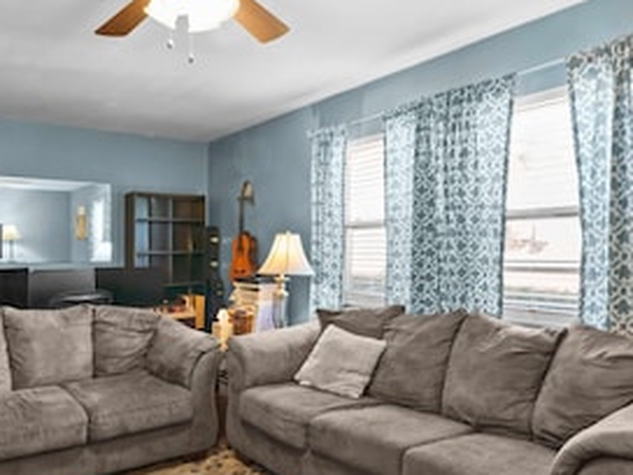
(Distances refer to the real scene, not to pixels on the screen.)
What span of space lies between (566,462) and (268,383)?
1910 millimetres

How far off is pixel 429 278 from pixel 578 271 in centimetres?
87

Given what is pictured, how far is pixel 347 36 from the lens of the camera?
3.57 metres

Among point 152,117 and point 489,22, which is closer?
point 489,22

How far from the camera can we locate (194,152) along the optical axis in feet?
20.9

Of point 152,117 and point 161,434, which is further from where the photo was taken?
point 152,117

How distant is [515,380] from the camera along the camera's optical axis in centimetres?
273

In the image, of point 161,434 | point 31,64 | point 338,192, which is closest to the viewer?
point 161,434

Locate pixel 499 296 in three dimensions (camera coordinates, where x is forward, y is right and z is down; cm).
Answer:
(341, 102, 36)

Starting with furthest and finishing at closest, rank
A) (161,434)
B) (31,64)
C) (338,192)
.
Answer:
(338,192) → (31,64) → (161,434)

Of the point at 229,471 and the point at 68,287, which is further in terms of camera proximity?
the point at 68,287

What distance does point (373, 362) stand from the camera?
329cm

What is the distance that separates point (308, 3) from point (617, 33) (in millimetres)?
1521

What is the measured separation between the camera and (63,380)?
343 centimetres

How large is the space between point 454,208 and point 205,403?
1925mm

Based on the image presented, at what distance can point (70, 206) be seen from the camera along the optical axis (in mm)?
5645

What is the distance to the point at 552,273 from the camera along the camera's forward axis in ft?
11.0

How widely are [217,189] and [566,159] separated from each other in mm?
3758

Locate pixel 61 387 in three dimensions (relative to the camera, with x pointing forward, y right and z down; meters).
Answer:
(3.29, -1.55, 0.91)

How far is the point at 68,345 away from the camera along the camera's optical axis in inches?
139

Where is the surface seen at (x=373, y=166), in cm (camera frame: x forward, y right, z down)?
(443, 39, -51)

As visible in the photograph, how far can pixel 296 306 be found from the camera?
489 centimetres

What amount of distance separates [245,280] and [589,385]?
3.46 m
